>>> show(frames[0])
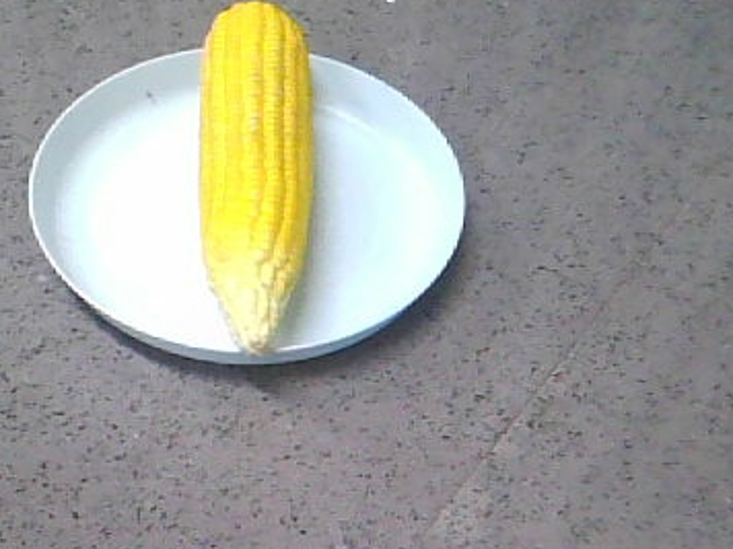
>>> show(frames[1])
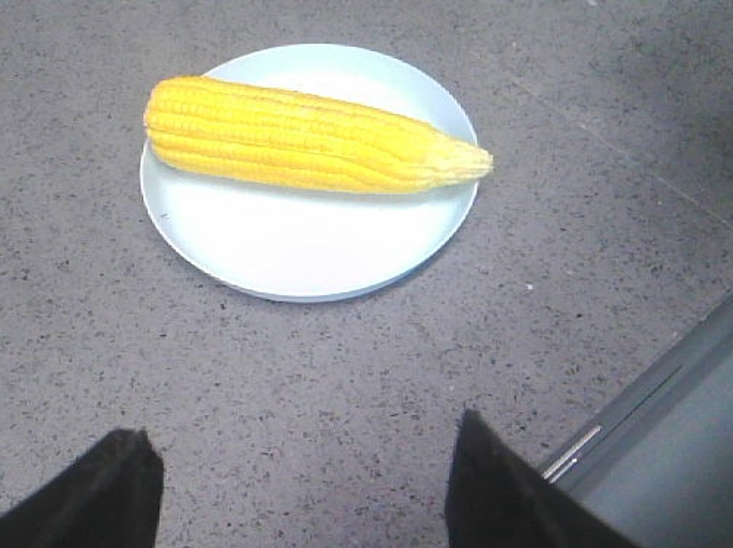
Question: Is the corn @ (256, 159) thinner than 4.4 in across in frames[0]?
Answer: yes

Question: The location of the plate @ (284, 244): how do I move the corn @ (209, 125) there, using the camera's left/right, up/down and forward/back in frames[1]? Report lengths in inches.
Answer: 1.5 right, then 2.4 down, then 0.4 forward

